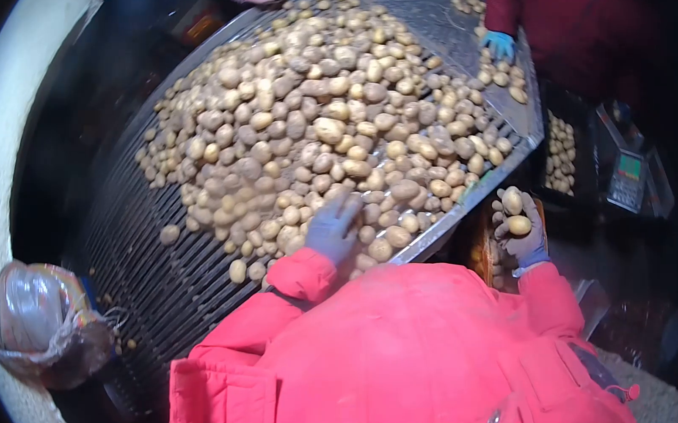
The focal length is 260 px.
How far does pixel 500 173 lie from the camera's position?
494mm

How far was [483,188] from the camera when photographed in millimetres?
489

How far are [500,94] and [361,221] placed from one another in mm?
523

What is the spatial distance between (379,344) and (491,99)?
2.231 ft

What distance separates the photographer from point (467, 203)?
19.18 inches

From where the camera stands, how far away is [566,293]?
0.299 metres

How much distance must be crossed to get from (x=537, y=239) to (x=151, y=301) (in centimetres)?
108.9

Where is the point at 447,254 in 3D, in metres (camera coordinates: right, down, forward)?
(0.408, 0.161, 0.909)

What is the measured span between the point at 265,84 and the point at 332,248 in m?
0.351

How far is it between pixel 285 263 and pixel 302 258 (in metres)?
0.033

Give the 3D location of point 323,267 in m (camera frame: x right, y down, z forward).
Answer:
(-0.025, 0.093, 0.426)

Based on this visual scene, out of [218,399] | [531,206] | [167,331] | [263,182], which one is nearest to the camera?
[218,399]

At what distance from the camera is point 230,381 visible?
0.152 m

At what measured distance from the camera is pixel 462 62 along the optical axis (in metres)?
0.595

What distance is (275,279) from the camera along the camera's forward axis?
389 mm

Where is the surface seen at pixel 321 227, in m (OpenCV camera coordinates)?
(-0.030, 0.028, 0.458)

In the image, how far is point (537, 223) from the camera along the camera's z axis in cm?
38.2

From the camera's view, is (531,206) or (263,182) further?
(263,182)

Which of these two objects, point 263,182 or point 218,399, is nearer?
point 218,399

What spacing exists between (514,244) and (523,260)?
36 millimetres

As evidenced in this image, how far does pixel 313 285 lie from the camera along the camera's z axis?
0.385 m

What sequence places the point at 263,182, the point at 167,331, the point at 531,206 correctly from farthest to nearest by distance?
the point at 167,331, the point at 263,182, the point at 531,206
